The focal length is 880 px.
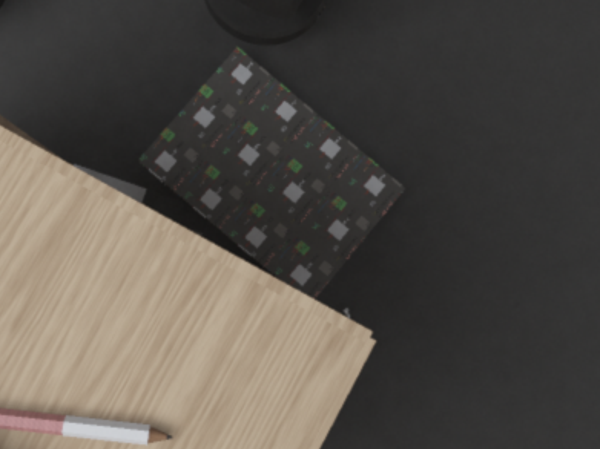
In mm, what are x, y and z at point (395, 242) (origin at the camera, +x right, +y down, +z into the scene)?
(94, 18, 872)

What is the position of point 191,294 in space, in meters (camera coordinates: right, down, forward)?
(-0.050, 0.032, 0.403)

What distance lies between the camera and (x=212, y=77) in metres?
0.843

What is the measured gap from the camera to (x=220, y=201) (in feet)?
2.748

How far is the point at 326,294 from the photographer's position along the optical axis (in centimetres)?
86.3

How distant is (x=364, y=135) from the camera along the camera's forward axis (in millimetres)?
874

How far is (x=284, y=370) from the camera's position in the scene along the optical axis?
40.6cm

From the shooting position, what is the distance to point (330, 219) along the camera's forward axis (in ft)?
2.779

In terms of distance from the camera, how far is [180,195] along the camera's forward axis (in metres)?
0.835

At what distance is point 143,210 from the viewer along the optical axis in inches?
15.85
